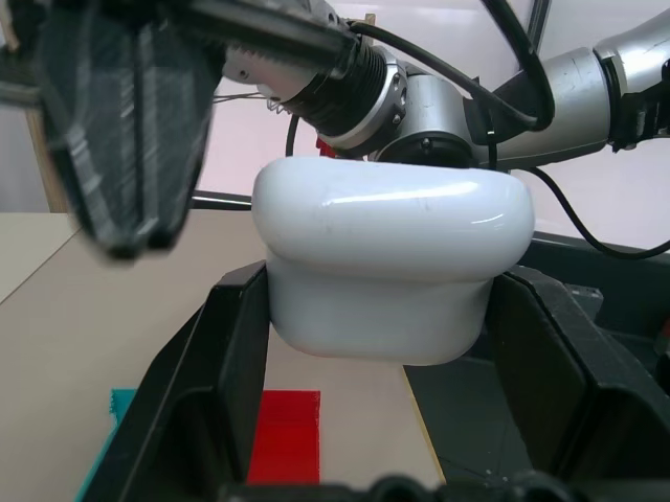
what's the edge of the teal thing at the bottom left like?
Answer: jagged along the top
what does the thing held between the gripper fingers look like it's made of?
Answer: it looks like smooth, glossy plastic or ceramic.
what is distance of the spot at pixel (380,212) to the camera
A rough figure will do.
Answer: 74 millimeters
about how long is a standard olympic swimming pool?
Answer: it's 50 meters long.
What is the range offset of the spot at pixel (454,135) behind the spot at pixel (166,391)? A rough figure will do.
Answer: 182 millimeters
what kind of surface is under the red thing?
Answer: it's on a flat, plain beige surface like a tabletop.
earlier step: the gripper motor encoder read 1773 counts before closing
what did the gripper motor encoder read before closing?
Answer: it read 1773 counts.
